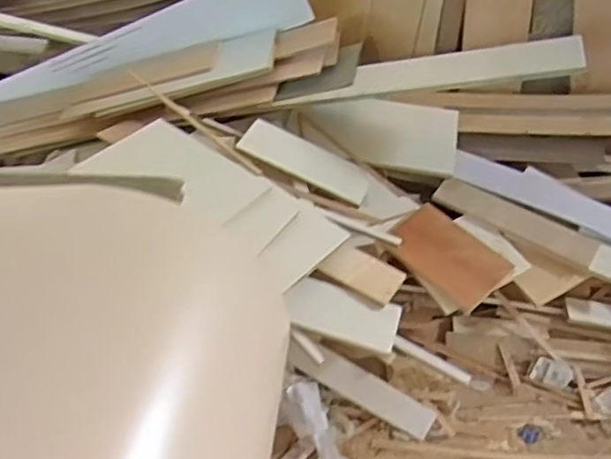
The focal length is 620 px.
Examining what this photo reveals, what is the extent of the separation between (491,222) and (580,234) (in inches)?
9.17

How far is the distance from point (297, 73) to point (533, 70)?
675 mm

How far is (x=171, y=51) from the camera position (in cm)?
195.1

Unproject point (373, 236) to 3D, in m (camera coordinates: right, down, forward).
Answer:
(0.170, 0.017, 1.566)

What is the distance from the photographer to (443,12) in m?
2.071

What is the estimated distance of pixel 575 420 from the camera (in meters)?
1.486

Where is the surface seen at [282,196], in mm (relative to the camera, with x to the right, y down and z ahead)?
(-61, -87, 1628)

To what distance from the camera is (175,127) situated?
1.704 m

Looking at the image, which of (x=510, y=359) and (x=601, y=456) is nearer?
(x=601, y=456)

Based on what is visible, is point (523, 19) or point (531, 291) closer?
point (531, 291)

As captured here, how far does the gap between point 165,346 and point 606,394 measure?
1.122 m

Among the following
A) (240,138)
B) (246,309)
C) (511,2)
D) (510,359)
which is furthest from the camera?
(511,2)

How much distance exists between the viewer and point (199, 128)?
176.7 cm

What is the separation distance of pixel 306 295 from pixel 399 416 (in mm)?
365

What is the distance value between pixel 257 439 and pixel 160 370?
0.202 metres

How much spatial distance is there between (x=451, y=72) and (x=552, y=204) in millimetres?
475

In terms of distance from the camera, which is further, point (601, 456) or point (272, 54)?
point (272, 54)

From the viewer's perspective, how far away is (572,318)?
1.624m

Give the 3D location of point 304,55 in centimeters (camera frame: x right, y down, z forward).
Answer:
(-0.4, -53.4, 190.5)

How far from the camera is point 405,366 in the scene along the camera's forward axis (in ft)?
5.093

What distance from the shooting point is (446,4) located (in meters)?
2.062

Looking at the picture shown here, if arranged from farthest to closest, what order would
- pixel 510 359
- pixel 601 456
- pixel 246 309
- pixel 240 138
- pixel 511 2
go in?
pixel 511 2, pixel 240 138, pixel 510 359, pixel 601 456, pixel 246 309

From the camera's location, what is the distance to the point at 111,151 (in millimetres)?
1600
